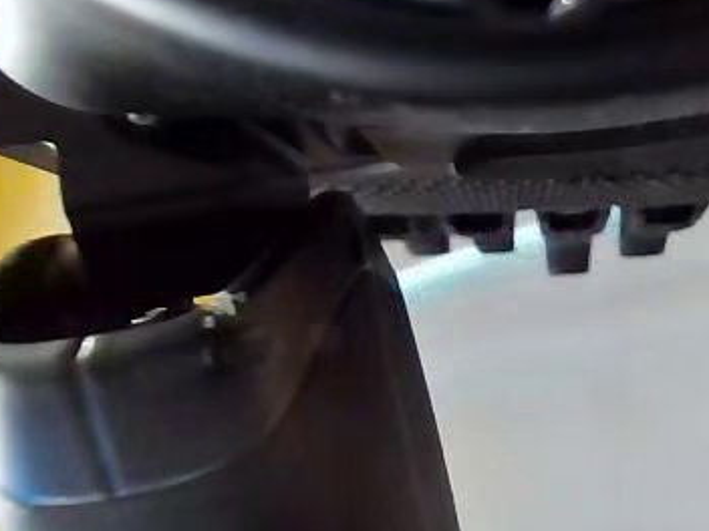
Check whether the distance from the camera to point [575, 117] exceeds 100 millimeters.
no
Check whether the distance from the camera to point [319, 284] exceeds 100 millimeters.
no
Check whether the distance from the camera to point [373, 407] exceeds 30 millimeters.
yes
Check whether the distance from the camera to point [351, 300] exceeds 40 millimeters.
yes
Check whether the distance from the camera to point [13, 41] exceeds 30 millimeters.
yes
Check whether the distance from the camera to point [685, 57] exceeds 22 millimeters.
yes
